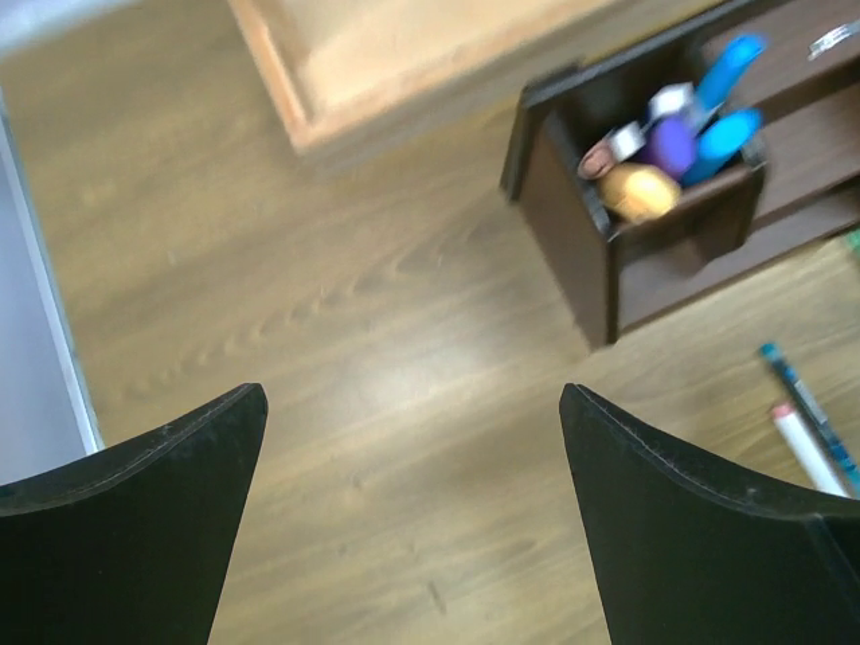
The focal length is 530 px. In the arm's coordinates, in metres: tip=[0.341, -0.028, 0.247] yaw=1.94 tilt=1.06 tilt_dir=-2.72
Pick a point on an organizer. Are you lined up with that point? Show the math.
Organizer: pixel (786, 194)
Where the gripper would land if lowered straight down: (457, 412)
Gap right in the image ≈ 0.186 m
Gap up in the image ≈ 0.114 m
Image right, in the arm's axes = (cos(yaw), sin(yaw)) = (cos(1.94), sin(1.94)) = (-0.361, 0.933)
Image up, in the arm's axes = (-sin(yaw), cos(yaw)) = (-0.933, -0.361)
Move = gap right × image right + gap up × image up = 0.186 × (-0.361, 0.933) + 0.114 × (-0.933, -0.361) = (-0.174, 0.132) m
Goal = tip + move = (0.341, -0.028) + (-0.174, 0.132) = (0.167, 0.104) m
Distance to move = √((-0.174)² + 0.132²) = 0.218 m
Lined up (within 0.02 m)? 0.218 ≥ 0.02, so no
